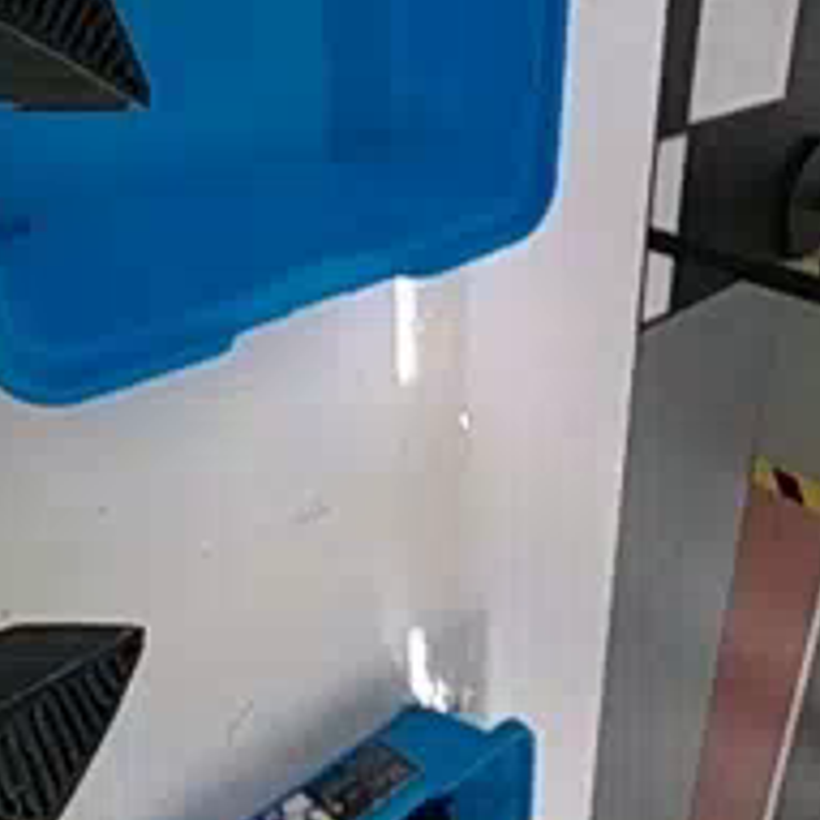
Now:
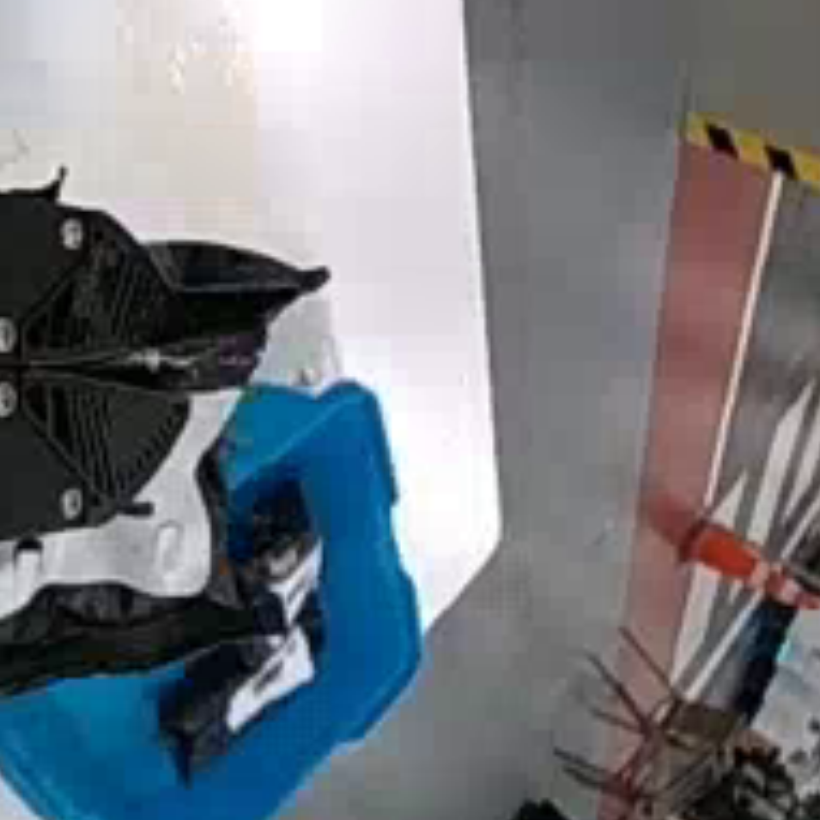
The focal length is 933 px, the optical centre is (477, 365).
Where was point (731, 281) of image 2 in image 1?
[793, 613]
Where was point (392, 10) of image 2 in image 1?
[581, 412]
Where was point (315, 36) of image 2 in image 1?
[526, 430]
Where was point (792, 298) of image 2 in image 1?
out of view
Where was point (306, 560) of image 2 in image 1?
out of view
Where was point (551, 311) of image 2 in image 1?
[613, 634]
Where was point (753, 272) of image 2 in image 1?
[815, 608]
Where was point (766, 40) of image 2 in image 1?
out of view
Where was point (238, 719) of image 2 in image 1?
out of view
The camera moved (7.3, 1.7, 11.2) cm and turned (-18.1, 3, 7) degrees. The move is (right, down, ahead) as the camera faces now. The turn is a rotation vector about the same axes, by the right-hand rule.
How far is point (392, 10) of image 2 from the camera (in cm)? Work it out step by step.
In image 1: (581, 412)
Lens distortion: small
Without the rotation = (581, 412) rotated by (18.1, -3, -7) degrees = (521, 102)
Parallax in x = 521 - 392 = 129 px
Pixels from centre = 521 - 477 = 44 px
Depth = (focal length * move right - pixels from centre * move ahead) / parallax = (933 * 7.3 - 44 * 11.2) / 129 = (6810.9 - 492.8) / 129 = 6318.1 / 129 = 49.0 cm
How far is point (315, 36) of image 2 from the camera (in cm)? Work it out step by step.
In image 1: (526, 430)
Lens distortion: small
Without the rotation = (526, 430) rotated by (18.1, -3, -7) degrees = (467, 128)
Parallax in x = 467 - 315 = 152 px
Pixels from centre = 467 - 477 = -10 px
Depth = (focal length * move right - pixels from centre * move ahead) / parallax = (933 * 7.3 - (-10) * 11.2) / 152 = (6810.9 - (-112)) / 152 = 6922.9 / 152 = 45.5 cm
